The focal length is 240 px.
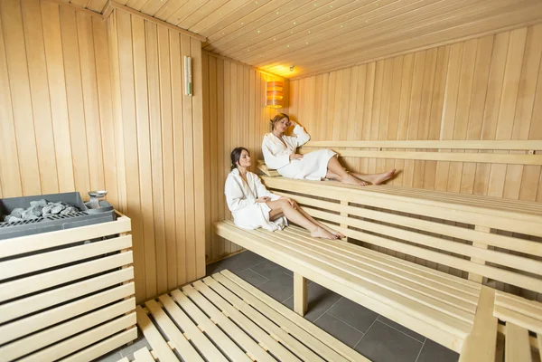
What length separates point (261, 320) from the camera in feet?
5.78

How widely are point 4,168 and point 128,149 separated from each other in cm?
70

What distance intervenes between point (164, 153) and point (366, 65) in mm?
2226

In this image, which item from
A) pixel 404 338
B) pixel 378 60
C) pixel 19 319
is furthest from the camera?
pixel 378 60

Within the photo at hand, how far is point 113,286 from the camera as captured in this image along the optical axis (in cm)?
159

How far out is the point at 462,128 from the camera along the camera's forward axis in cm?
211

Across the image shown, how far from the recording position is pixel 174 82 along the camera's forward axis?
204cm

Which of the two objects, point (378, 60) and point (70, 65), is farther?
point (378, 60)

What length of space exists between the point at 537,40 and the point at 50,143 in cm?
354

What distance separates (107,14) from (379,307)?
264 centimetres

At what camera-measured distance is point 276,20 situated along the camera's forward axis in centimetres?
184

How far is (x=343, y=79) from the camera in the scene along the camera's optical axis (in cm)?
280

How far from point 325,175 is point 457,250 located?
1.29 meters

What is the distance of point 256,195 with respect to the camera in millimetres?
2721

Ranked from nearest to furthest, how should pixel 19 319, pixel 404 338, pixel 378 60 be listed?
pixel 19 319
pixel 404 338
pixel 378 60

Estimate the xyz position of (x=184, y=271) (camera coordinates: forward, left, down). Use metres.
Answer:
(2.25, 0.79, 0.82)

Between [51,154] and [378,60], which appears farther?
[378,60]

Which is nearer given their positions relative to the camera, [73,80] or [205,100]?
[73,80]

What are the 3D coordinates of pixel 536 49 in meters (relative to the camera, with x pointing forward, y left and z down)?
(1.79, -1.93, -0.96)

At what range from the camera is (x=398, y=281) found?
1.49 meters

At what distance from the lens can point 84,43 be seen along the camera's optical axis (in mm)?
1772

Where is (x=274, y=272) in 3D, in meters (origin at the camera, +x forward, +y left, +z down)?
(2.54, -0.03, 0.95)

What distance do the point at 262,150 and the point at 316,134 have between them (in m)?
0.72
